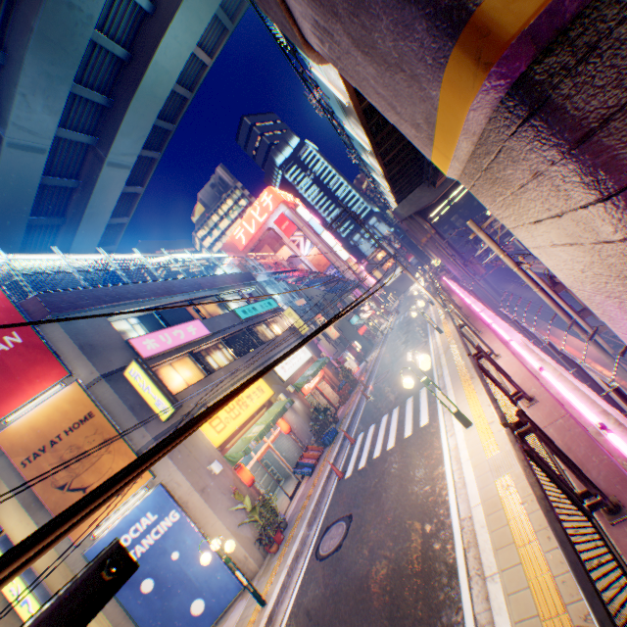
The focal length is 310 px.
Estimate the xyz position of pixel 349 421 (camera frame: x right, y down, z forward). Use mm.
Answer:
(1998, 6048, 17516)

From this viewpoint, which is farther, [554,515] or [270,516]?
[270,516]

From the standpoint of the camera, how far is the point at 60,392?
10773mm

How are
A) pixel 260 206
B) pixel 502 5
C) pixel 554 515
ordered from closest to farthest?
pixel 502 5
pixel 554 515
pixel 260 206

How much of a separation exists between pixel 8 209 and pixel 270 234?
4384 centimetres

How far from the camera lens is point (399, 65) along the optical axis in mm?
2934

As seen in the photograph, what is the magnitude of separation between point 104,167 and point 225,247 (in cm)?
4317

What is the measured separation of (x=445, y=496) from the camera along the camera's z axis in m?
7.09

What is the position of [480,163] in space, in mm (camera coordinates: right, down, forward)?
(1815, -1634, 3406)

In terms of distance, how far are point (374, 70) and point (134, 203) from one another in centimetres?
3059

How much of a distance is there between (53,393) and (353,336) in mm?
29413

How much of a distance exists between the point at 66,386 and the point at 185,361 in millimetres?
5238

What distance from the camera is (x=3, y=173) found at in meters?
17.4

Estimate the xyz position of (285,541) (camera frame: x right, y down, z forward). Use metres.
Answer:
(-0.98, 7.96, 10.95)

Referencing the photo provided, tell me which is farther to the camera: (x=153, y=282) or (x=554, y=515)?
(x=153, y=282)

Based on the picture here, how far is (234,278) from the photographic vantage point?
23969 millimetres

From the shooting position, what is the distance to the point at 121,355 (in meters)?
12.6

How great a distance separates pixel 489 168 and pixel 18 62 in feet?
72.3

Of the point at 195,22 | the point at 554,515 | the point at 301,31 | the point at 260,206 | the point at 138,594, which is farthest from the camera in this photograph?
the point at 260,206

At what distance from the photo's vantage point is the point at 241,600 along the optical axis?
9.86 meters

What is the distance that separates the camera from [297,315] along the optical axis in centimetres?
2553

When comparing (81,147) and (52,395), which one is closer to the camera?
(52,395)

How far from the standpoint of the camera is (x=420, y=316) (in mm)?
29406
